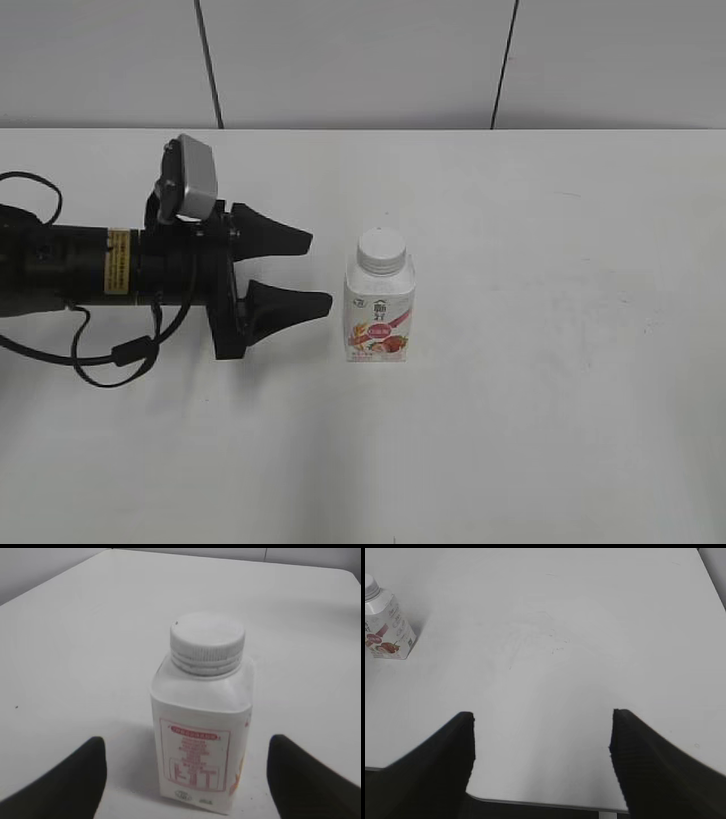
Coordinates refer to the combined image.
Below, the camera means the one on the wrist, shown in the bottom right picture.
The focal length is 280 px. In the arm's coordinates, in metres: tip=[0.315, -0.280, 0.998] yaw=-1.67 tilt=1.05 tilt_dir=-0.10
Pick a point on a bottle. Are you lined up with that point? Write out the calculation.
Bottle: pixel (387, 627)
Where the gripper would land if lowered straight down: (541, 818)
Gap right in the picture ≈ -0.215 m
Gap up in the picture ≈ 0.236 m
Picture right, in the arm's axes = (cos(yaw), sin(yaw)) = (cos(-1.67), sin(-1.67)) = (-0.099, -0.995)
Picture up, in the arm's axes = (-sin(yaw), cos(yaw)) = (0.995, -0.099)
Move = gap right × picture right + gap up × picture up = -0.215 × (-0.099, -0.995) + 0.236 × (0.995, -0.099) = (0.256, 0.191) m
Target = tip + move = (0.315, -0.280) + (0.256, 0.191) = (0.571, -0.089) m
Length of the move = √(0.256² + 0.191²) = 0.319 m
Lined up (within 0.02 m)? 0.319 ≥ 0.02, so no
